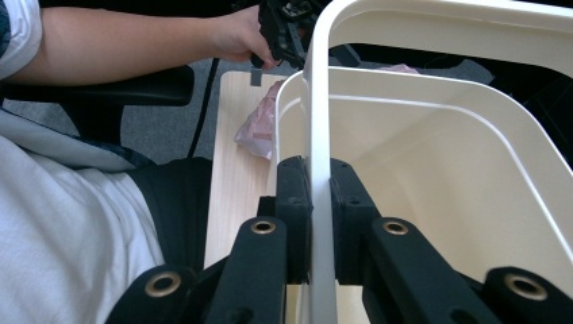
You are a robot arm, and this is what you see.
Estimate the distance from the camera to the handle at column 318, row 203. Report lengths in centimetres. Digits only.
8.7
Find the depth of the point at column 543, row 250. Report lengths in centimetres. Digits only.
18.1
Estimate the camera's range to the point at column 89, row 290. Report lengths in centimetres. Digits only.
31.2
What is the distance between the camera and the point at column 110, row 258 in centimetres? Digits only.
35.6
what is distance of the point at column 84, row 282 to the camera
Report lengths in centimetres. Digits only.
30.8
